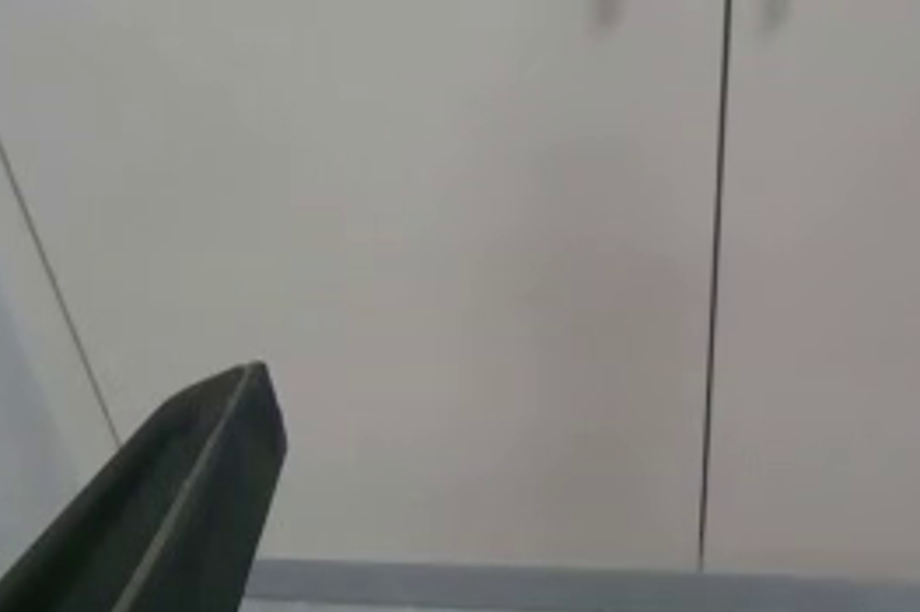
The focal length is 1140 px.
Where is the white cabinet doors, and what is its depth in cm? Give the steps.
Position in the image: (383, 152)
Endpoints: (22, 187), (711, 187)
Size in the image = 711 - 22 = 689 px
Actual size ~ 40.8 cm
Depth = focal length * actual size / size in the image = 1140 * 40.8 / 689 = 67.5 cm
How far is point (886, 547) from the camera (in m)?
0.857
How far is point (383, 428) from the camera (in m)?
0.791
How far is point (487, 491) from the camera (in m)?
0.832
